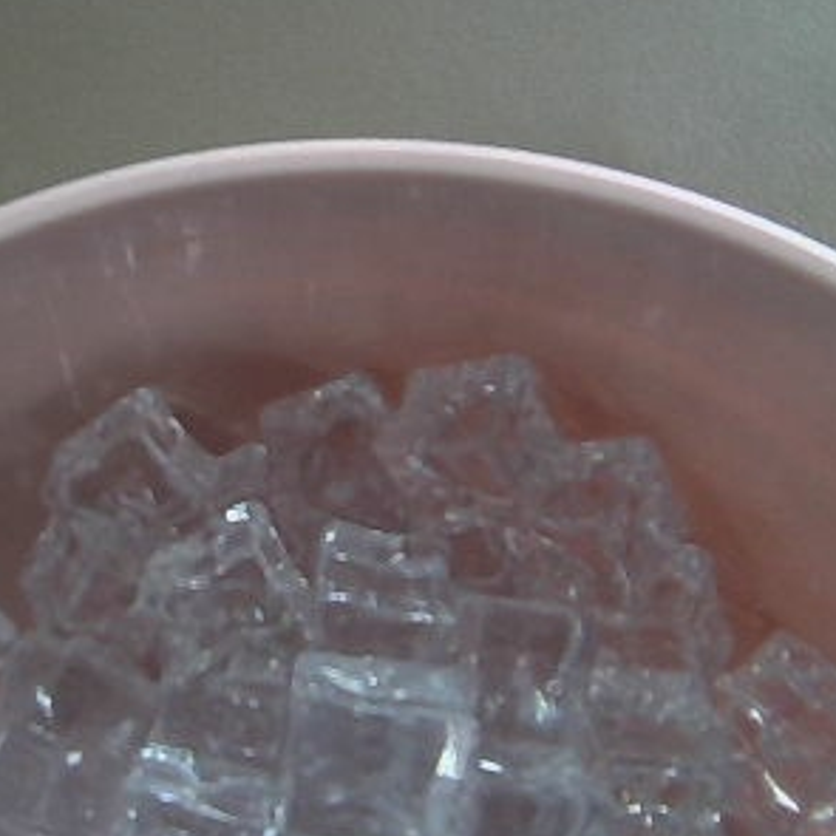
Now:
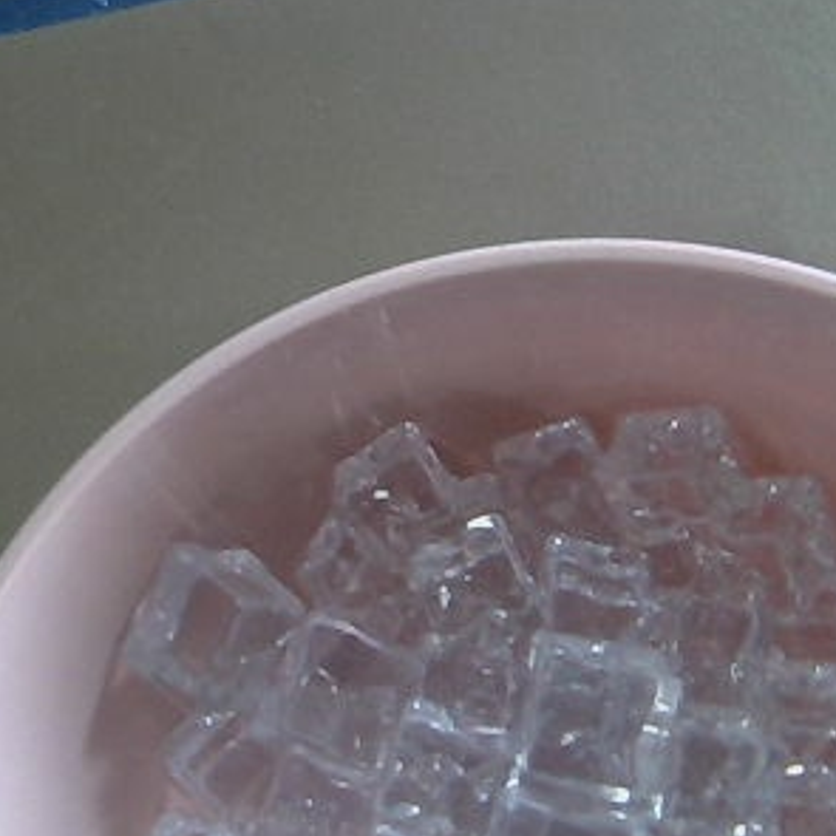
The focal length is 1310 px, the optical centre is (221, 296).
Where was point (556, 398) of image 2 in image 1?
[334, 349]
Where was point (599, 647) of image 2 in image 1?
[378, 675]
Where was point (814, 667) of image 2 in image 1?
[650, 677]
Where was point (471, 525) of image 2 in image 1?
[229, 516]
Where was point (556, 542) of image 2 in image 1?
[329, 536]
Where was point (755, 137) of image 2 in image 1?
[586, 17]
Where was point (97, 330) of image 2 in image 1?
out of view
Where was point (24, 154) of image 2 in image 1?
out of view
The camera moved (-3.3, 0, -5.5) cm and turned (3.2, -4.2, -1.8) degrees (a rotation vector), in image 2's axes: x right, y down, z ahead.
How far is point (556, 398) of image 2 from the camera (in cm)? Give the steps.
Same point in image 1: (334, 349)
Lens distortion: small
With the camera's turn undone = (334, 349) rotated by (-3.2, 4.2, 1.8) degrees = (429, 428)
Disparity in x = 429 - 556 = -127 px
Pixels from centre = 429 - 221 = 208 px
Depth = (focal length * move right - pixels from centre * move ahead) / disparity = (1310 * (-3.3) - 208 * (-5.5)) / (-127) = (-4323 - (-1144)) / (-127) = -3179 / (-127) = 25.0 cm
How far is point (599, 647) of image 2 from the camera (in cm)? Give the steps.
Same point in image 1: (378, 675)
Lens distortion: small
With the camera's turn undone = (378, 675) rotated by (-3.2, 4.2, 1.8) degrees = (467, 767)
Disparity in x = 467 - 599 = -132 px
Pixels from centre = 467 - 221 = 246 px
Depth = (focal length * move right - pixels from centre * move ahead) / disparity = (1310 * (-3.3) - 246 * (-5.5)) / (-132) = (-4323 - (-1353)) / (-132) = -2970 / (-132) = 22.5 cm
